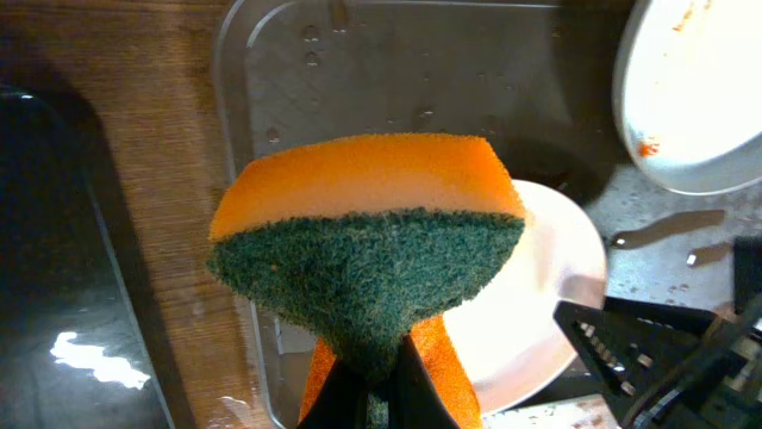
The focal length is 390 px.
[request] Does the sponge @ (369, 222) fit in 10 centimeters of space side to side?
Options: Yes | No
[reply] Yes
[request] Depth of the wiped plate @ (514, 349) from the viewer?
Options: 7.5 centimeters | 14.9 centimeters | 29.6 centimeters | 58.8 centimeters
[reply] 29.6 centimeters
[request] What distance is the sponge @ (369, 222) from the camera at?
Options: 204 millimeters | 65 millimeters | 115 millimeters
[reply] 65 millimeters
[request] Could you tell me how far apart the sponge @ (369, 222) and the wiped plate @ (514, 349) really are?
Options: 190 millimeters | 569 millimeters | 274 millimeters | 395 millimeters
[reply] 274 millimeters
